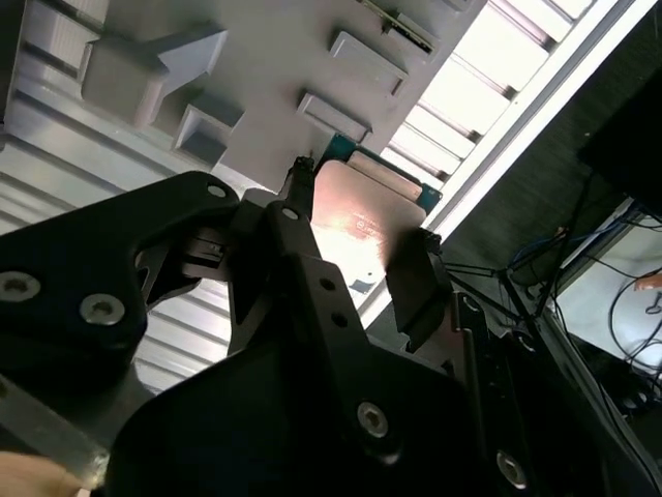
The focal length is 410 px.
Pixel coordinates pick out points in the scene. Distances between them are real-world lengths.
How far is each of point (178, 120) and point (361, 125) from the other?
0.469 feet

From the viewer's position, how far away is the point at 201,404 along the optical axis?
0.061 meters

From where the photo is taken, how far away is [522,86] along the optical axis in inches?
12.03

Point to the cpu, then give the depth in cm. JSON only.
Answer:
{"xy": [367, 224], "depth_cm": 14.7}

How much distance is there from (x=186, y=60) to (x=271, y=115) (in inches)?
3.60

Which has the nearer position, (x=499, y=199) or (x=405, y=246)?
(x=405, y=246)

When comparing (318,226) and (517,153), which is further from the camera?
(517,153)

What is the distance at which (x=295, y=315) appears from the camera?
8.1 cm

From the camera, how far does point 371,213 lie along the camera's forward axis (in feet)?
0.475

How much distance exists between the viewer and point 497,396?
0.081m

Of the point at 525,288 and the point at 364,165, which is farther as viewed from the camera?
the point at 525,288

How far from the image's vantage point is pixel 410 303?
136 millimetres

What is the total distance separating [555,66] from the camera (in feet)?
0.976

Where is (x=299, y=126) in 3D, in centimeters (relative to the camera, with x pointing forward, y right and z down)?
(31.9, -2.3, -9.3)

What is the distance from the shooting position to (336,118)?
30.5cm

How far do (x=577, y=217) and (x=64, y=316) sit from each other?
1369mm

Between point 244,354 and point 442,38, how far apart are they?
0.281 metres

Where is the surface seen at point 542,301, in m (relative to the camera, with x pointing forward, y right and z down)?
(1.078, 0.563, 0.146)
